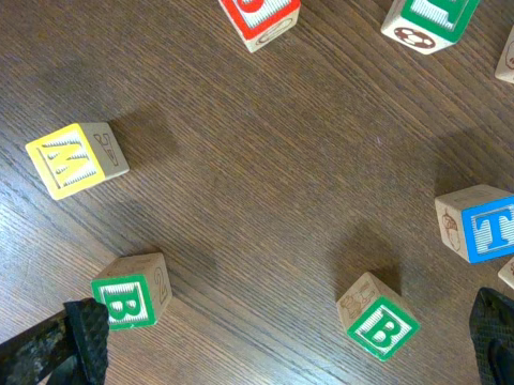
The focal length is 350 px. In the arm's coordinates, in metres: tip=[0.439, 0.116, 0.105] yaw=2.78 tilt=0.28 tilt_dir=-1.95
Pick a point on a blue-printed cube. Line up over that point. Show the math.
Blue-printed cube: at (482, 220)
Where the gripper would land: (276, 216)
Error right in the picture ≈ 0.104 m
Error up in the picture ≈ 0.006 m
Picture right, in the arm's axes = (cos(yaw), sin(yaw)) = (cos(2.78), sin(2.78)) = (-0.935, 0.354)
Picture up, in the arm's axes = (-sin(yaw), cos(yaw)) = (-0.354, -0.935)
Move = error right × picture right + error up × picture up = 0.104 × (-0.935, 0.354) + 0.006 × (-0.354, -0.935) = (-0.099, 0.031) m
Target = tip + move = (0.439, 0.116) + (-0.099, 0.031) = (0.340, 0.147) m
Distance to move = √((-0.099)² + 0.031²) = 0.104 m
Lined up already (within 0.02 m)? 0.104 ≥ 0.02, so no
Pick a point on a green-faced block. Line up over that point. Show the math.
Green-faced block: at (377, 319)
Where the gripper would land: (276, 216)
Error right in the picture ≈ 0.054 m
Error up in the picture ≈ -0.050 m
Picture right, in the arm's axes = (cos(yaw), sin(yaw)) = (cos(2.78), sin(2.78)) = (-0.935, 0.354)
Picture up, in the arm's axes = (-sin(yaw), cos(yaw)) = (-0.354, -0.935)
Move = error right × picture right + error up × picture up = 0.054 × (-0.935, 0.354) + (-0.050) × (-0.354, -0.935) = (-0.033, 0.066) m
Target = tip + move = (0.439, 0.116) + (-0.033, 0.066) = (0.406, 0.182) m
Distance to move = √((-0.033)² + 0.066²) = 0.074 m
Lined up already (within 0.02 m)? 0.074 ≥ 0.02, so no
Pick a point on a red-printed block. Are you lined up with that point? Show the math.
Red-printed block: at (262, 17)
Where the gripper would land: (276, 216)
Error right in the picture ≈ -0.008 m
Error up in the picture ≈ 0.100 m
Picture right, in the arm's axes = (cos(yaw), sin(yaw)) = (cos(2.78), sin(2.78)) = (-0.935, 0.354)
Picture up, in the arm's axes = (-sin(yaw), cos(yaw)) = (-0.354, -0.935)
Move = error right × picture right + error up × picture up = -0.008 × (-0.935, 0.354) + 0.100 × (-0.354, -0.935) = (-0.028, -0.096) m
Target = tip + move = (0.439, 0.116) + (-0.028, -0.096) = (0.411, 0.020) m
Distance to move = √((-0.028)² + (-0.096)²) = 0.100 m
Lined up (within 0.02 m)? 0.100 ≥ 0.02, so no
